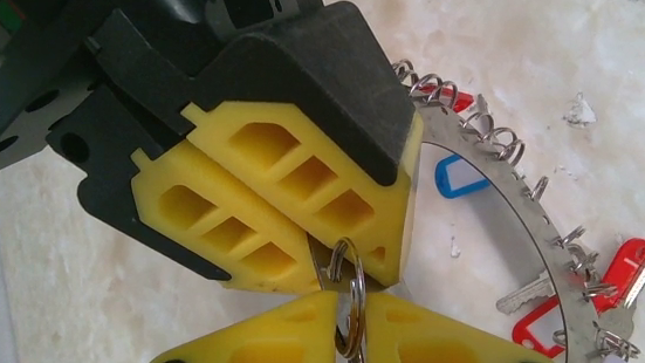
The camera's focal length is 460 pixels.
Relative to my fingers, the silver key at pixel (540,288) is on my right.
Depth-wise, along the approach, the silver key at pixel (540,288) lies in front of the fingers by 10.7 cm.
